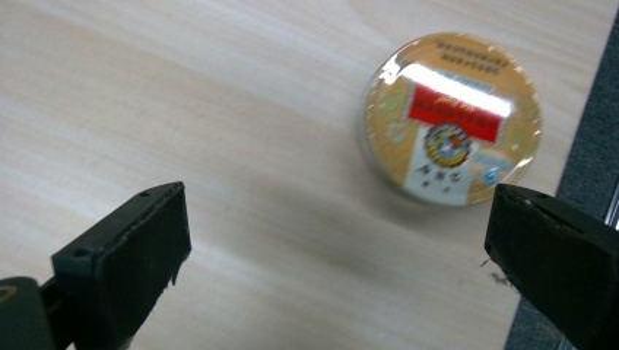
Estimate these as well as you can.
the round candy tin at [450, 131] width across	7 centimeters.
